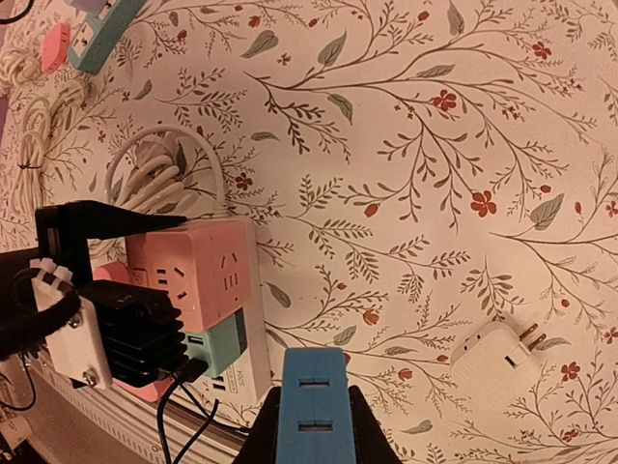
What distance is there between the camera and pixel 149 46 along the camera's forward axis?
271 mm

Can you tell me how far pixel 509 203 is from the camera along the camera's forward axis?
0.200 meters

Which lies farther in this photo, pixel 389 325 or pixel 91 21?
pixel 91 21

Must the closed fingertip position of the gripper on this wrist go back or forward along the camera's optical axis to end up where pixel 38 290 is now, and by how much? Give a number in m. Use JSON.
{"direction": "forward", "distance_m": 0.028}

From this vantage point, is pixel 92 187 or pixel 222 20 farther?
pixel 92 187

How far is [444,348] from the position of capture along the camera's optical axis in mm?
225

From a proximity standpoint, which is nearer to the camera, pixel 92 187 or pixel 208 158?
pixel 208 158

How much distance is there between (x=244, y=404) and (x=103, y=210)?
205 mm

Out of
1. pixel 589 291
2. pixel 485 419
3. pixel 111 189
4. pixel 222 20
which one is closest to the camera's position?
pixel 589 291

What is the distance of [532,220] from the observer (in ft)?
0.641

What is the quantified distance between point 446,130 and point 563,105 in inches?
3.75

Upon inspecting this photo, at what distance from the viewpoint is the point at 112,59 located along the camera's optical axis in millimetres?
289

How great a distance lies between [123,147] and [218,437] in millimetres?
329

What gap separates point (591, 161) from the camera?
0.175 meters

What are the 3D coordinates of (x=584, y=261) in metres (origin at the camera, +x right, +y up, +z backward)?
(0.203, -0.023, -0.185)

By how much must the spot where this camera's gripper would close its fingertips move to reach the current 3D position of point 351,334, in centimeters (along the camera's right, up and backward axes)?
(3.0, -2.8, -15.2)

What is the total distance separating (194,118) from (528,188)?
10.64 inches

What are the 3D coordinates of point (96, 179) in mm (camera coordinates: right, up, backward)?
(-239, 57, -312)

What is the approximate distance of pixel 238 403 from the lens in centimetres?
26.7

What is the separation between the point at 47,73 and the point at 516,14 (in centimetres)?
56.1

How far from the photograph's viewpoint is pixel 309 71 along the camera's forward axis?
22.9cm

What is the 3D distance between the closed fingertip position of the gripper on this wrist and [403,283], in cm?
15.1

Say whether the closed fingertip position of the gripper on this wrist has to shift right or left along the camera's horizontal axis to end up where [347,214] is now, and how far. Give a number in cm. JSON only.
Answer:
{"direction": "right", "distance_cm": 2.5}

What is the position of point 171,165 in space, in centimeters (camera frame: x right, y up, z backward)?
(-12.4, 5.7, -27.2)

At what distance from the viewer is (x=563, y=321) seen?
19.4 cm

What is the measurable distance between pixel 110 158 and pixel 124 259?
10.9 centimetres

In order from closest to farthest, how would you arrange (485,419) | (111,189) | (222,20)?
(485,419) → (222,20) → (111,189)
